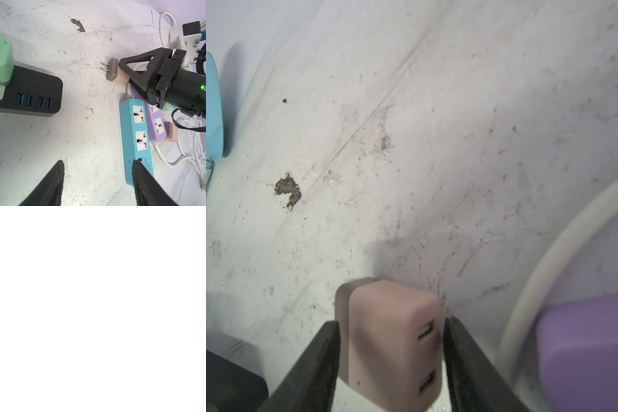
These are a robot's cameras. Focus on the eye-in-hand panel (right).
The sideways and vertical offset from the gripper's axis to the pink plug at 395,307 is 0.3 centimetres to the right and 1.6 centimetres up.
